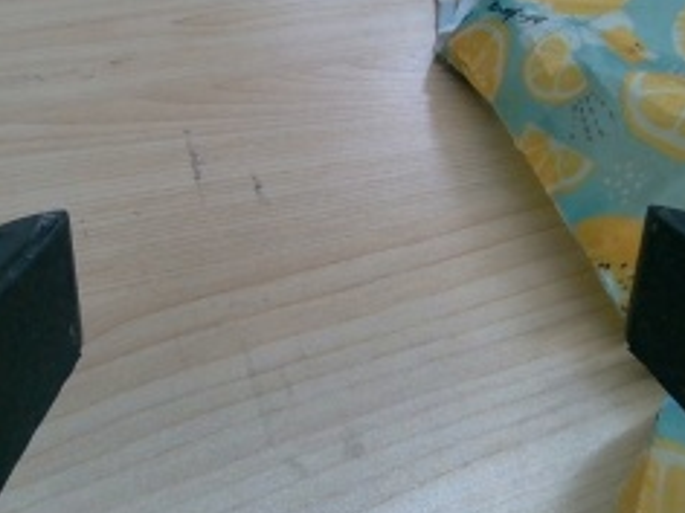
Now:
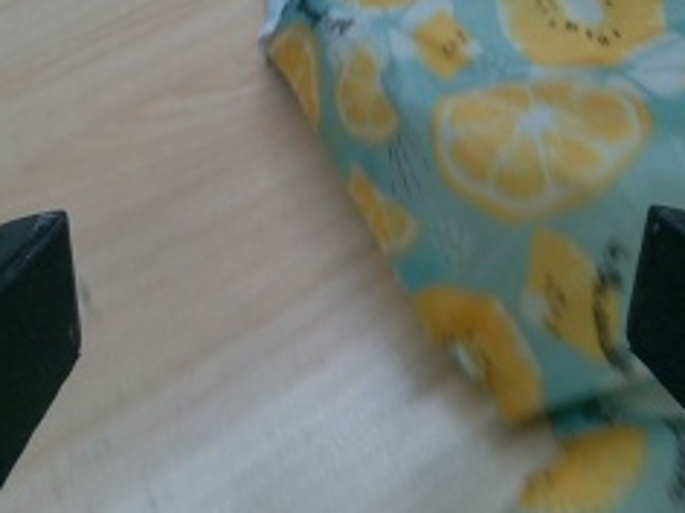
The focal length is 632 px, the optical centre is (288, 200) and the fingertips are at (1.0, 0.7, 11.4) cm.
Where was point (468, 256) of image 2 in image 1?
[639, 191]
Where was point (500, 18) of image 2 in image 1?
[675, 39]
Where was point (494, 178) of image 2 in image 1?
[680, 126]
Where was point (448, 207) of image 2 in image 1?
[627, 150]
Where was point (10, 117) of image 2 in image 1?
[205, 47]
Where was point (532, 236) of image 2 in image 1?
out of view
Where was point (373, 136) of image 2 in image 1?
[559, 96]
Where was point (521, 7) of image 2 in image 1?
out of view
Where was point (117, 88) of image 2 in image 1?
[301, 48]
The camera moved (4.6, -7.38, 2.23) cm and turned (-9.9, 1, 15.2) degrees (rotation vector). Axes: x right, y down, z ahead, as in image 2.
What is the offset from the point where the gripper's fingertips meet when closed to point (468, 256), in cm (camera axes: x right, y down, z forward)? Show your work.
Same point in image 1: (639, 191)
Lens distortion: small
Without the rotation = (639, 191) rotated by (9.9, -1, -15.2) degrees = (606, -11)
Shift in y = -11 - 256 = -267 px
Pixels from centre = -11 - 200 = -211 px
Depth = (focal length · move down - pixels from centre · move ahead) / shift = (632 · (-7.38) - (-211) · 2.23) / (-267) = (-4664.16 - (-470.53)) / (-267) = -4193.63 / (-267) = 15.7 cm
Right of the camera = (x - centre x) · depth / focal length = (468 - 288) · 15.7 / 632 = 4.5 cm
Down from the camera = (y - centre y) · depth / focal length = (256 - 200) · 15.7 / 632 = 1.4 cm
Offset = (right, down, depth) - fingertips = (4.5, 1.4, 15.7) - (1.0, 0.7, 11.4) = (3.5, 0.7, 4.3) cm
Is that point where the fingertips would close? no
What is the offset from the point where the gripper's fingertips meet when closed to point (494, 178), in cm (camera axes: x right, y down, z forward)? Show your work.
Same point in image 1: (680, 126)
Lens distortion: small
Without the rotation = (680, 126) rotated by (9.9, -1, -15.2) degrees = (635, -90)
Shift in y = -90 - 178 = -268 px
Pixels from centre = -90 - 200 = -290 px
Depth = (focal length · move down - pixels from centre · move ahead) / shift = (632 · (-7.38) - (-290) · 2.23) / (-268) = (-4664.16 - (-646.7)) / (-268) = -4017.46 / (-268) = 15.0 cm
Right of the camera = (x - centre x) · depth / focal length = (494 - 288) · 15.0 / 632 = 4.9 cm
Down from the camera = (y - centre y) · depth / focal length = (178 - 200) · 15.0 / 632 = -0.5 cm
Offset = (right, down, depth) - fingertips = (4.9, -0.5, 15.0) - (1.0, 0.7, 11.4) = (3.9, -1.2, 3.6) cm
Is that point where the fingertips would close? no
